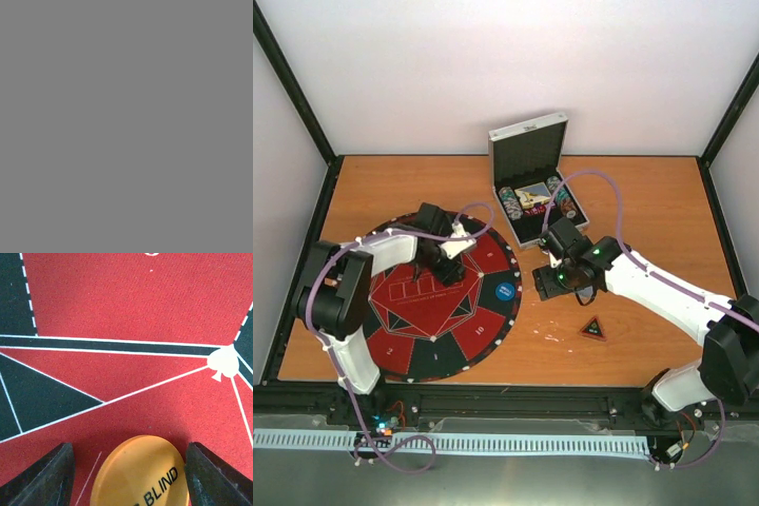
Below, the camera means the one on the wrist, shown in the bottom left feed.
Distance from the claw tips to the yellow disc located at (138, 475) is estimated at 1 cm.
